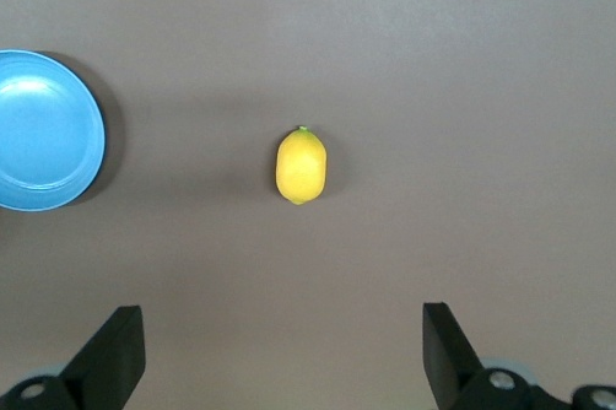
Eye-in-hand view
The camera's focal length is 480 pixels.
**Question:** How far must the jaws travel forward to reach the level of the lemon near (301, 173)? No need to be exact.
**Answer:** ~38 cm

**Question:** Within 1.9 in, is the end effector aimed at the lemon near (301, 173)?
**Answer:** yes

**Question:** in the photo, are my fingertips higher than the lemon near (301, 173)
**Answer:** no

